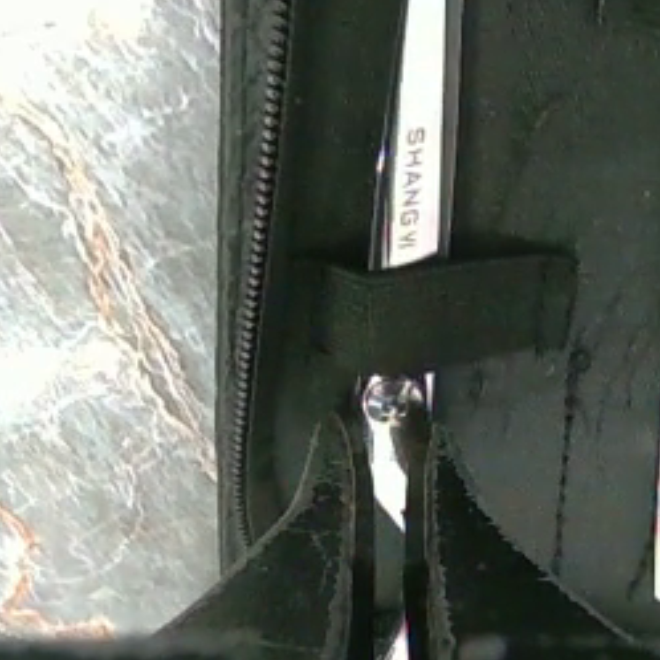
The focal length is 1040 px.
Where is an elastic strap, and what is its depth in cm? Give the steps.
Location: (446, 311)
Edges: (310, 320), (574, 302)
Size in pixels = √((574 − 310)² + (320 − 302)²) = 265 px
Real size ≈ 3.7 cm
Distance = focal length × real size ÷ size in pixels = 1040 × 3.7 ÷ 265 = 14.5 cm
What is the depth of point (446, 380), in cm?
15.2
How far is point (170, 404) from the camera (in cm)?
15.5
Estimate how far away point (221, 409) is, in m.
0.157
